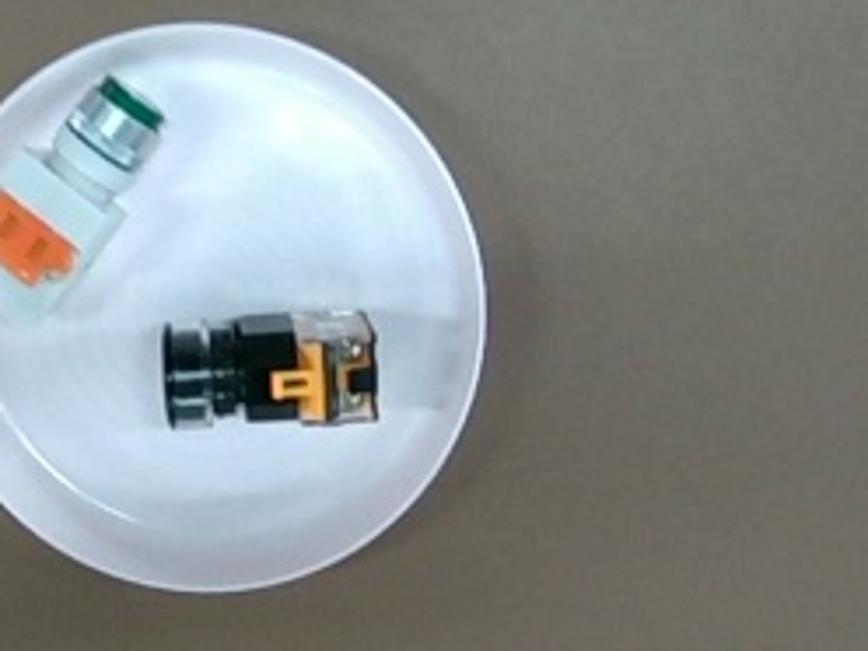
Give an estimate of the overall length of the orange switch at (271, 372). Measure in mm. 66 mm
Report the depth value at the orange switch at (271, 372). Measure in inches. 16.5 in
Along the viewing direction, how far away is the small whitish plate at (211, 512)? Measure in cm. 46.1 cm
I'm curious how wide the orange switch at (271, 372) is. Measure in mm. 33 mm
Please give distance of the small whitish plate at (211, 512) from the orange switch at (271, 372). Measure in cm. 6.7 cm
